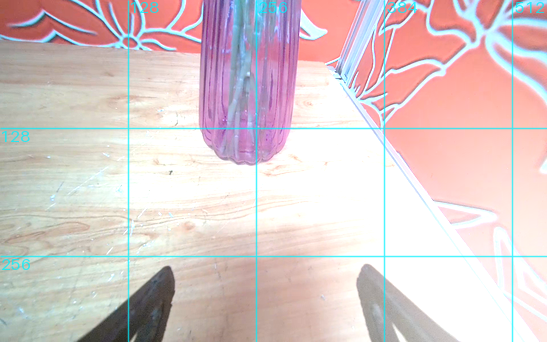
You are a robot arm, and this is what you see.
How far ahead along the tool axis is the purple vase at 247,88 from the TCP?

approximately 111 millimeters

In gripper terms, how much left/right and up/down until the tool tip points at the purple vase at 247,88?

14 millimeters left, then 68 millimeters up

